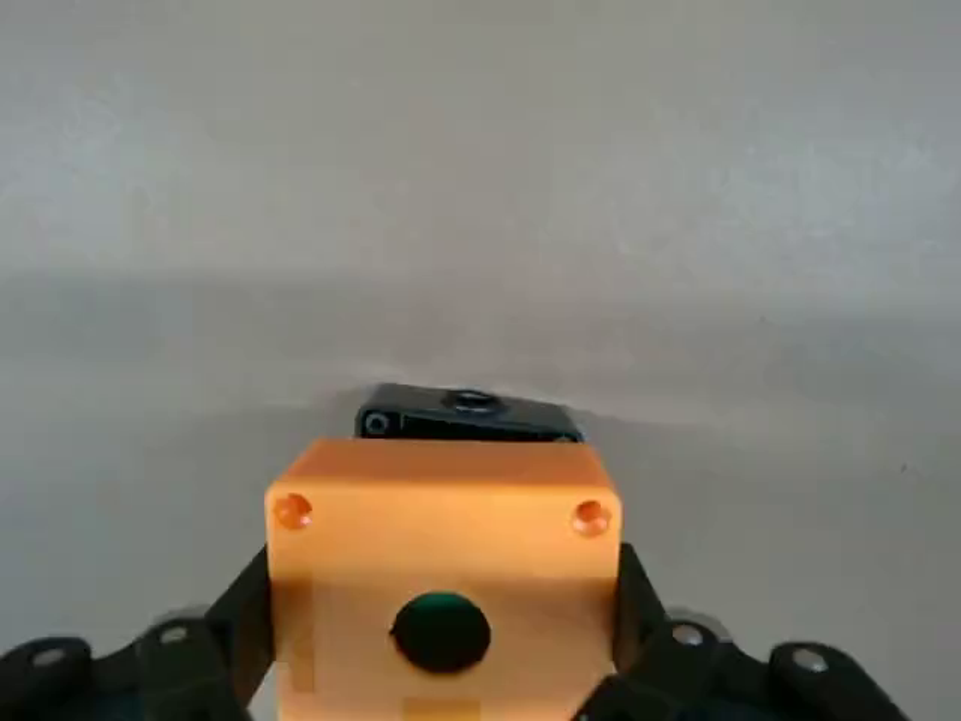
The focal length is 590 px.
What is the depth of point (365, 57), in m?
0.19
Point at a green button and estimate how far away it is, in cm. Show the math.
Position in the image: (439, 633)
Edges: (404, 658), (479, 608)
Apparent size = √((479 − 404)² + (658 − 608)²) = 90 px
True size ≈ 2.1 cm
Distance from the camera = focal length × true size / apparent size = 590 × 2.1 / 90 = 13.8 cm
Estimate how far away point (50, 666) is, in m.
0.09
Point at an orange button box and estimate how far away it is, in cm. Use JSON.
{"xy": [443, 549], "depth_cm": 12.5}
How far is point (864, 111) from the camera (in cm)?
19.3
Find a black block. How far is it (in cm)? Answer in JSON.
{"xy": [467, 413], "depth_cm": 18.4}
